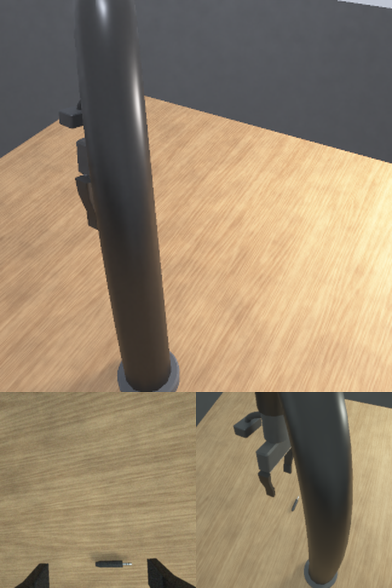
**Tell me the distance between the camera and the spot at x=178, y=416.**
0.219 metres

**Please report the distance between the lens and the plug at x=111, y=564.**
0.243 metres

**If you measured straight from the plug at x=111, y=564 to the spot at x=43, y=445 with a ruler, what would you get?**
0.214 metres

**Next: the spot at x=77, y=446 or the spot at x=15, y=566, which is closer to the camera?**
The spot at x=77, y=446

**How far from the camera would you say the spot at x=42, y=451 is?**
0.261 metres

